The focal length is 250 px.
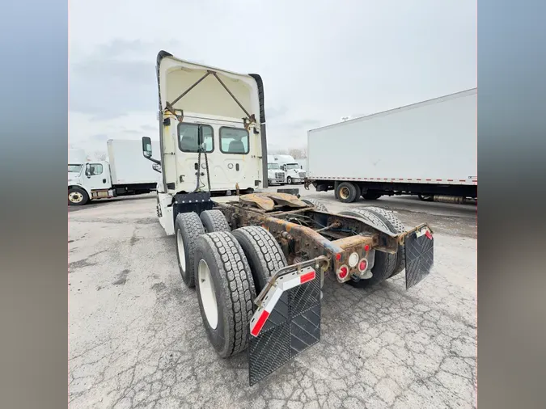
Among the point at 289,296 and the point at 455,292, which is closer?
the point at 289,296

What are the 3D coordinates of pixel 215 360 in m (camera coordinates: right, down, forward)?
(-0.49, 1.33, 2.12)

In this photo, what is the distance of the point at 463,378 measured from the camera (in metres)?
1.91

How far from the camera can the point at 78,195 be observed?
527 inches

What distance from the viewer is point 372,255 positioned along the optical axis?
2639mm

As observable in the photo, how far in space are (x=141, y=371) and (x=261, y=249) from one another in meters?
1.37

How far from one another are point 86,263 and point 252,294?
4.09 m

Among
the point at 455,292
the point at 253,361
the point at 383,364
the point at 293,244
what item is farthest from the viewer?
the point at 455,292

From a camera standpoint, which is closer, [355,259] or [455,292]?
[355,259]

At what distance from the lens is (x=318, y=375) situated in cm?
195

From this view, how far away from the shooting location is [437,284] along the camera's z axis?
3412mm

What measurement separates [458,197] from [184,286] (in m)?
10.0

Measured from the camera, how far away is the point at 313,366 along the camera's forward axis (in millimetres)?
2039

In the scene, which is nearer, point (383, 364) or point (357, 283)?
point (383, 364)

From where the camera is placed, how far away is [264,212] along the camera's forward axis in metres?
3.64

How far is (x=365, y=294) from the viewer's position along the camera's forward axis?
10.4 feet

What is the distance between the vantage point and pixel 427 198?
42.5 ft

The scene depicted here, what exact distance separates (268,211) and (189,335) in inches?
76.7

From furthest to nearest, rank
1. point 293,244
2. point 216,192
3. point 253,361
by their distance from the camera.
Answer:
point 216,192 > point 293,244 > point 253,361

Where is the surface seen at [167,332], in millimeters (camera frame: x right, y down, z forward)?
(-1056, 1278, 2488)

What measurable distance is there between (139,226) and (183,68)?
498 cm

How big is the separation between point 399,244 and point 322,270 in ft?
3.17

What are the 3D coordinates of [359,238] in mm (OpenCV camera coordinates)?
(849, 329, 2449)
